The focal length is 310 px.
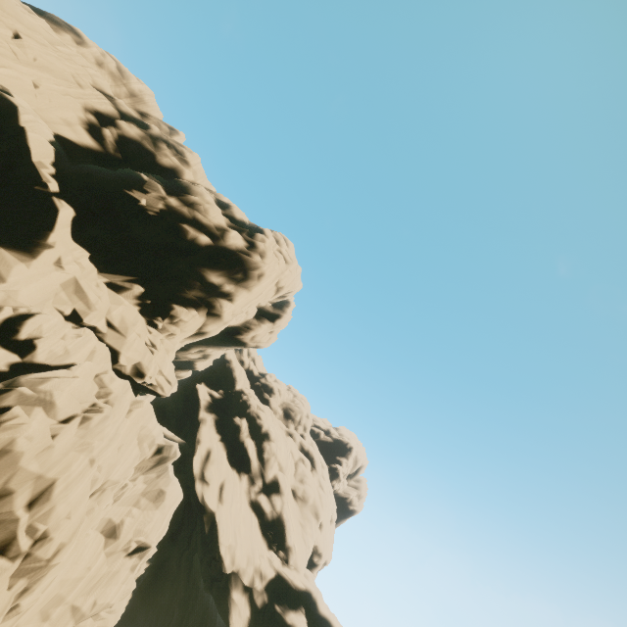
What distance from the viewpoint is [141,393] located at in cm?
1959

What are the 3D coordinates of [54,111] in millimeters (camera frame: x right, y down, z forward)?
(-17771, -13874, 21500)

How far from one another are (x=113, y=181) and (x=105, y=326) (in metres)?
9.15

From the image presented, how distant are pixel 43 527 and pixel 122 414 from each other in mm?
4618

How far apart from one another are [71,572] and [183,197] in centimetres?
2217

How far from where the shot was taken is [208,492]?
1063 inches

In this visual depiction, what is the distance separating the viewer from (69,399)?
12.2m

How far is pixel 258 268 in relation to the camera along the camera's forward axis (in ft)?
79.6

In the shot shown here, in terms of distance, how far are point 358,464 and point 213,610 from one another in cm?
4989

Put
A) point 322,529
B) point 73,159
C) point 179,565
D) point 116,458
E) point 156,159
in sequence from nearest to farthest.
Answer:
point 116,458, point 73,159, point 179,565, point 156,159, point 322,529

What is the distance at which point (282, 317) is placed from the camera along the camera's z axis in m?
34.2

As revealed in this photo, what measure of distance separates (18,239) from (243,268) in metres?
12.4

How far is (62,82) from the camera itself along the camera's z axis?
22.6 metres

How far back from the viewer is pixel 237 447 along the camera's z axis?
115 ft

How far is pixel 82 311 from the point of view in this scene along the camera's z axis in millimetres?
15273

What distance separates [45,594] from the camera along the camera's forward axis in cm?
1460

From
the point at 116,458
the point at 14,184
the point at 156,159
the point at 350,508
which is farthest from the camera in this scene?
the point at 350,508

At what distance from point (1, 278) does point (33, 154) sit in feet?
25.6

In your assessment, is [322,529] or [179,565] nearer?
[179,565]

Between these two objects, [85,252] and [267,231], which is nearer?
[85,252]

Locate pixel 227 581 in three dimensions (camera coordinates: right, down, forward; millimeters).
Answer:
(-6545, 20459, 23938)

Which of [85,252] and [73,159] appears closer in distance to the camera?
[85,252]

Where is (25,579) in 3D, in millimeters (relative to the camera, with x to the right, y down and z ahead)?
(-11099, 10267, 12102)
